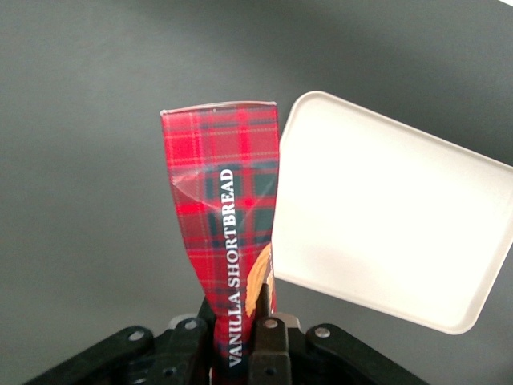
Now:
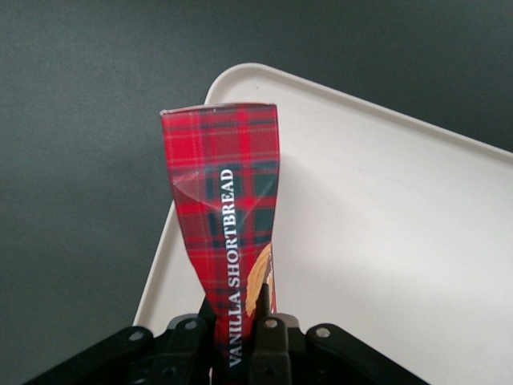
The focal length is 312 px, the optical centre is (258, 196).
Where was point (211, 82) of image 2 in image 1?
[291, 100]
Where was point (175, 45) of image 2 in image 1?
[272, 78]
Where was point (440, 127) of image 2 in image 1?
[418, 129]
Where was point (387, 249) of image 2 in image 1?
[382, 197]
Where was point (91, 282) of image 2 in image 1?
hidden
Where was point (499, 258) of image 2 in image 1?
[445, 205]
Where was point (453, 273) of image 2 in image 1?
[418, 212]
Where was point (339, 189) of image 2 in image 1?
[358, 163]
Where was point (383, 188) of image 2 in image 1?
[383, 163]
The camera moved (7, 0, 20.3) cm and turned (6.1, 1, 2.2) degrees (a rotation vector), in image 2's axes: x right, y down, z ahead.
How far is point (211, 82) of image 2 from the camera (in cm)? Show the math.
Match in image 1: (291, 100)
Lens distortion: small
Corrected for the turn = (291, 100) rotated by (-6.1, -1, -2.2) degrees = (282, 134)
Parallax in x = 282 - 211 = 71 px
Pixels from centre = 282 - 258 = 24 px
Depth = (focal length * move right - pixels from centre * move ahead) / parallax = (312 * 7 - 24 * 20.3) / 71 = (2184 - 487.2) / 71 = 1696.8 / 71 = 23.9 cm
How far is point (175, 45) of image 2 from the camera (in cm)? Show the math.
Match in image 1: (272, 78)
Lens distortion: small
Corrected for the turn = (272, 78) rotated by (-6.1, -1, -2.2) degrees = (262, 114)
Parallax in x = 262 - 175 = 87 px
Pixels from centre = 262 - 258 = 4 px
Depth = (focal length * move right - pixels from centre * move ahead) / parallax = (312 * 7 - 4 * 20.3) / 87 = (2184 - 81.2) / 87 = 2102.8 / 87 = 24.2 cm
